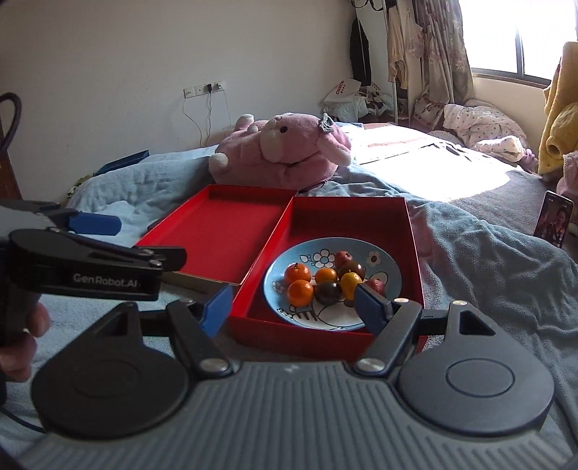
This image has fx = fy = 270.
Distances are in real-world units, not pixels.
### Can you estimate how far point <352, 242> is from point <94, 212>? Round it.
roughly 69 cm

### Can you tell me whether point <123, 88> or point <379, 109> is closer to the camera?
point <123, 88>

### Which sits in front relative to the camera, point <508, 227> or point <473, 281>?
point <473, 281>

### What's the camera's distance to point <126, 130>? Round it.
roughly 185 cm

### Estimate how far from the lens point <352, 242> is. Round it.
roughly 46 cm

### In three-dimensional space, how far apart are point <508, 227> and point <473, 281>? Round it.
roughly 31 cm

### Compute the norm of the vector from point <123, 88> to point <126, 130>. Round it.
roughly 37 cm

